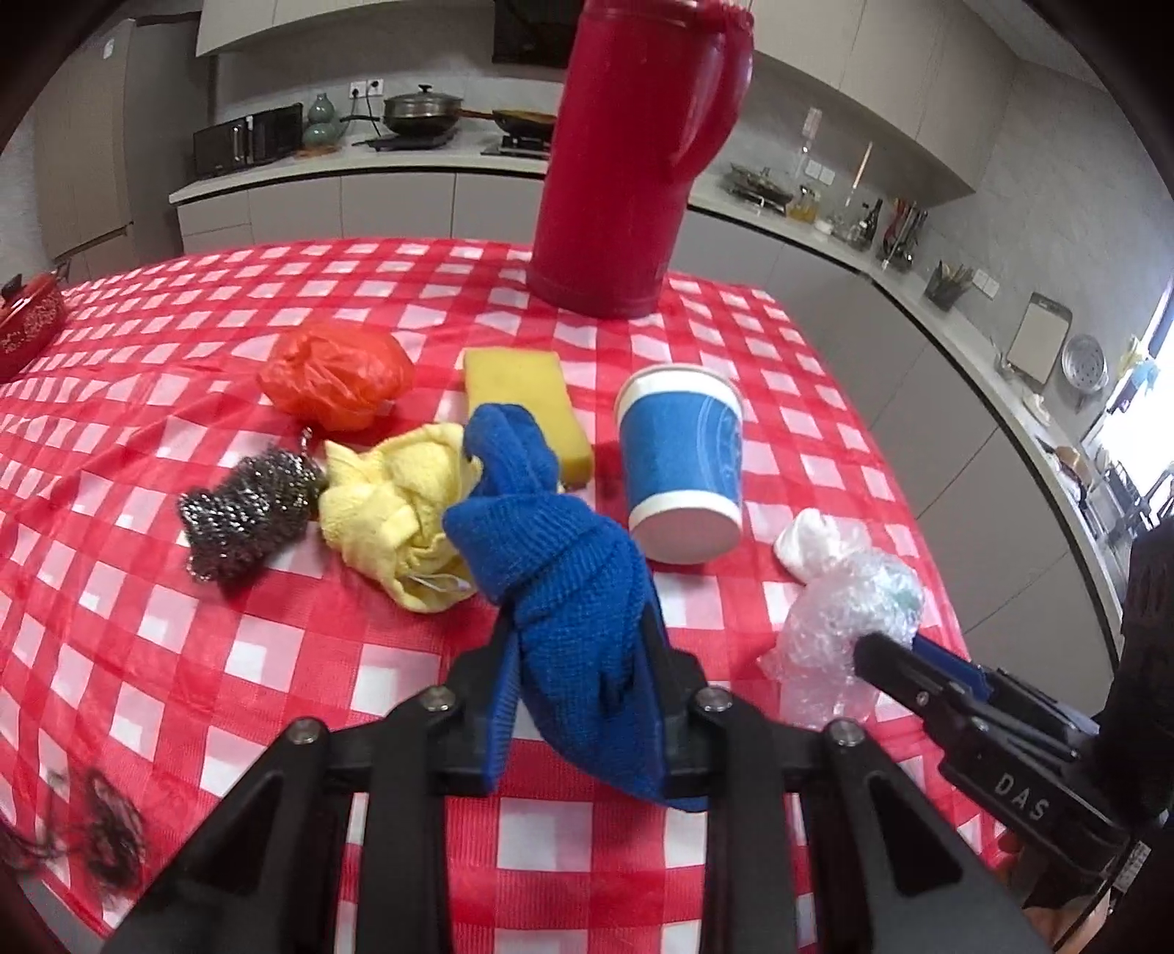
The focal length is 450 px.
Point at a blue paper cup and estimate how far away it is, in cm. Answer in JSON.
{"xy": [683, 463], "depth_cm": 19.0}
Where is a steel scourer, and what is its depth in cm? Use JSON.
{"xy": [243, 514], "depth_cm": 15.1}
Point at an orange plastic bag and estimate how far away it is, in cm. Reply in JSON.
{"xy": [334, 375], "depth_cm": 19.3}
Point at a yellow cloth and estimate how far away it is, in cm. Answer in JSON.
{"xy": [397, 507], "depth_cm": 16.1}
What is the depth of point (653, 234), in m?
0.318
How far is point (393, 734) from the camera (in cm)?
6.5
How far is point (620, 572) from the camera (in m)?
0.107
